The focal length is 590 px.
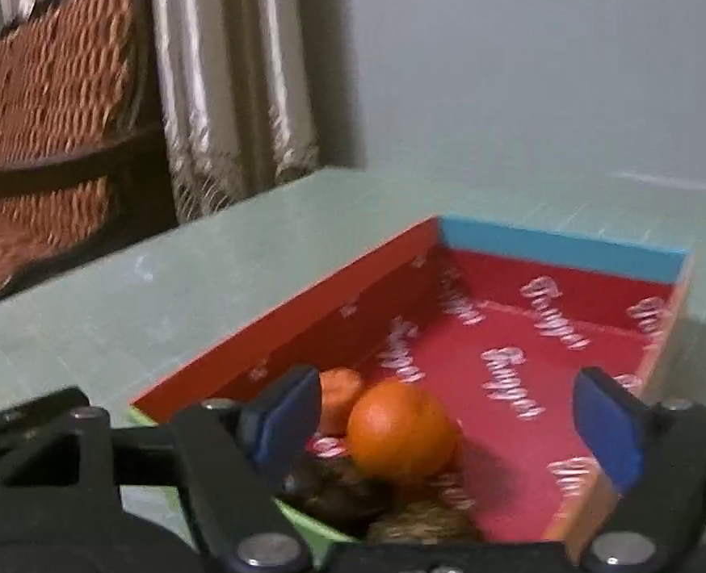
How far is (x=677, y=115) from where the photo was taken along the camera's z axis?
1.568 feet

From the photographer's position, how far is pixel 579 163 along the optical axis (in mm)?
572

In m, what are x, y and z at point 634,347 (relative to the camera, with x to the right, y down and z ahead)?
(0.157, 0.037, 0.311)

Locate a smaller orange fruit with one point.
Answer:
[341, 386]

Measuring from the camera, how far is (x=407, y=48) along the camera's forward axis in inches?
26.67

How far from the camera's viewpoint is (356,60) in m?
0.741

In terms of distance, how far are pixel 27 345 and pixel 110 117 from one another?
58.6 centimetres

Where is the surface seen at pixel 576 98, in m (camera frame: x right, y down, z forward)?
(0.219, -0.187, 0.547)

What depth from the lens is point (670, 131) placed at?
19.22 inches

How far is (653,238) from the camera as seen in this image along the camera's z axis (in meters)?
0.442

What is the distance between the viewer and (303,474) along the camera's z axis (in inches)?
8.42

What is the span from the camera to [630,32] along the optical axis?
479 mm

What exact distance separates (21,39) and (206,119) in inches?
42.02

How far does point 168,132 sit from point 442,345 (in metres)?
0.589

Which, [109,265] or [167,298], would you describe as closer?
[167,298]

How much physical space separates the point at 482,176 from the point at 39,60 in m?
1.148

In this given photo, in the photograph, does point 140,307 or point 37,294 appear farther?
point 37,294

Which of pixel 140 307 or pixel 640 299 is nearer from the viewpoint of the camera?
pixel 640 299

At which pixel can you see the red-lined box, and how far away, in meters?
[568, 251], 0.332 meters
